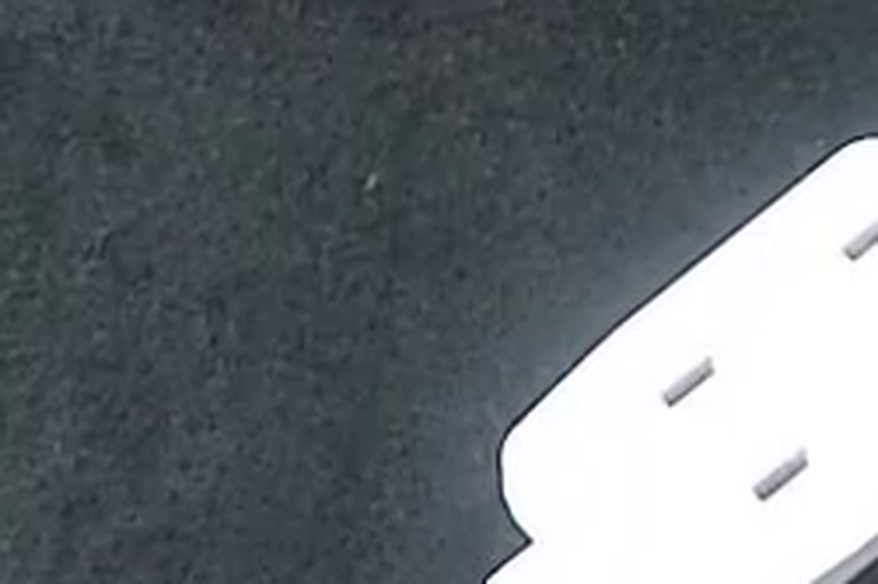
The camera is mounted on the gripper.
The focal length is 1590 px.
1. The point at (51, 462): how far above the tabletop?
0.0 centimeters
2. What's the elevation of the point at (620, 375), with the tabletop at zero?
1.9 centimeters
